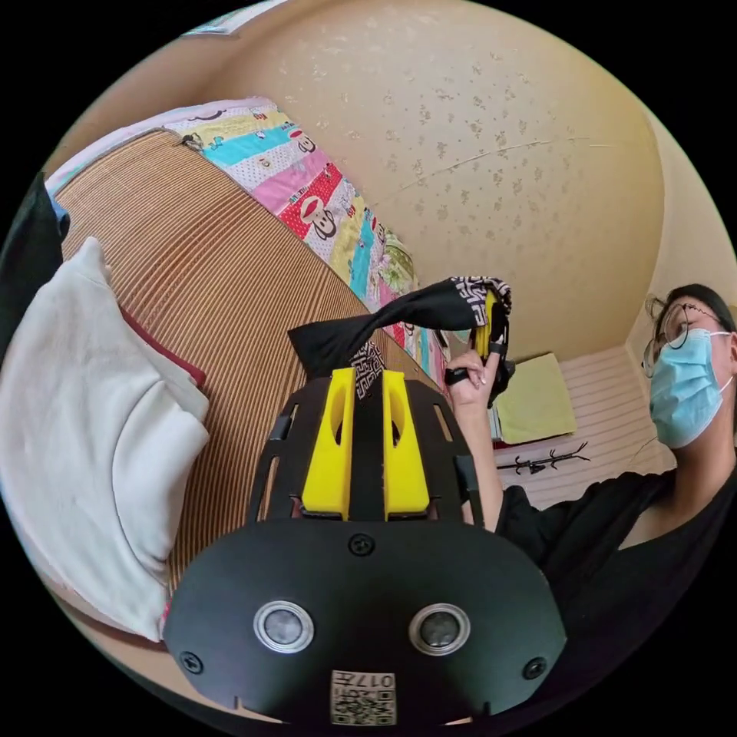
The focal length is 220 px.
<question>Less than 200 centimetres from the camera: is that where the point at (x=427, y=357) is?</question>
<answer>Yes</answer>
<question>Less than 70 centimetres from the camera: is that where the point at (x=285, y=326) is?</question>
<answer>Yes</answer>
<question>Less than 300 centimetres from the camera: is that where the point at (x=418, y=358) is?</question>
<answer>Yes</answer>
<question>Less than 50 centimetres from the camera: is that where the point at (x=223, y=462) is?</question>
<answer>Yes</answer>
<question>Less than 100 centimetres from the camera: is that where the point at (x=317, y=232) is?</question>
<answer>Yes</answer>
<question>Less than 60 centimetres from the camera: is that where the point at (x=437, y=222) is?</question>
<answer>No</answer>
